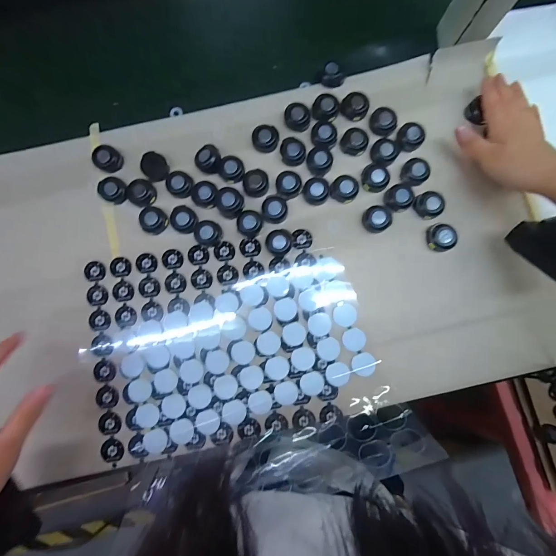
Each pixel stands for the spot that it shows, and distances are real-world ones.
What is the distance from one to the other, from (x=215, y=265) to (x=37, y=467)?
0.278 meters

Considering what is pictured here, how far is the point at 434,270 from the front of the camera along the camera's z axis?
1.086ft

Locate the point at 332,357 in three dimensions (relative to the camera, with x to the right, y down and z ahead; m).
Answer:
(0.058, 0.084, 0.301)

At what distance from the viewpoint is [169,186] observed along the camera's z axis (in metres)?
0.312

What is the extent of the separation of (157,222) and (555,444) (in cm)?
72.5

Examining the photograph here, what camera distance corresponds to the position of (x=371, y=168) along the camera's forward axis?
1.033ft

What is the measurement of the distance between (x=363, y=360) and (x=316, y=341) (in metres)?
0.053

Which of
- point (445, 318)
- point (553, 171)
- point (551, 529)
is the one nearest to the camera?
point (553, 171)

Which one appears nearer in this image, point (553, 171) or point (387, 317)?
point (553, 171)

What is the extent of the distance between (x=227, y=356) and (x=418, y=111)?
0.363 meters

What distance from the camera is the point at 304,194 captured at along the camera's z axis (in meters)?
0.318

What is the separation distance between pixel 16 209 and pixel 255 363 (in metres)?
0.322

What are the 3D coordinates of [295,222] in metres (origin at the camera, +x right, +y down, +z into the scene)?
(0.019, -0.062, 0.317)

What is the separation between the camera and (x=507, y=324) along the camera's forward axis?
0.310 m

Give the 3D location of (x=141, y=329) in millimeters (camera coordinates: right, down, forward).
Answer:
(-149, 57, 309)

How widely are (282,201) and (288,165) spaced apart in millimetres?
49

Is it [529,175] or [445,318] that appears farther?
[445,318]

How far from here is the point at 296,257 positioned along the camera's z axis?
0.314 meters

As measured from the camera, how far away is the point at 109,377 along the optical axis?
1.004 feet

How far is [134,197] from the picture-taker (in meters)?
0.313

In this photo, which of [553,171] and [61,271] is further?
[61,271]

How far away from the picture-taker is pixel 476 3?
0.269 m

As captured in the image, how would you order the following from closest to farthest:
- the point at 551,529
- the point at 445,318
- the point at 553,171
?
the point at 553,171, the point at 445,318, the point at 551,529
